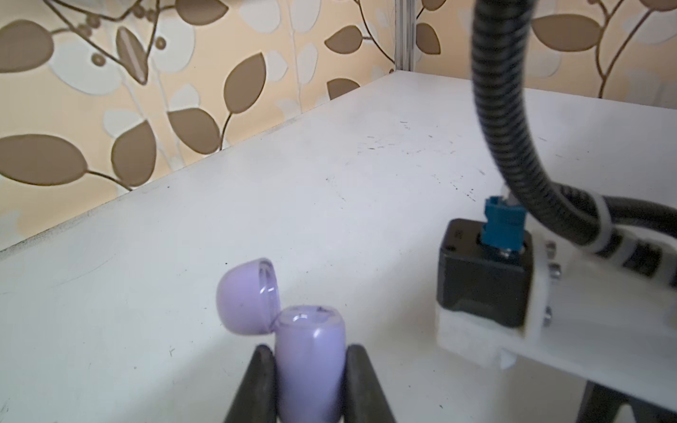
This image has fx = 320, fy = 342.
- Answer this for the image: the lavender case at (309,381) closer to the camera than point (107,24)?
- Yep
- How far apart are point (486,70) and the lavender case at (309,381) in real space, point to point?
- 7.8 centimetres
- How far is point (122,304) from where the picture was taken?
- 30.5 centimetres
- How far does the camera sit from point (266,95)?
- 60.1 centimetres
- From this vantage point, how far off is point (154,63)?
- 45.4 centimetres
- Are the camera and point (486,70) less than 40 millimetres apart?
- Nope
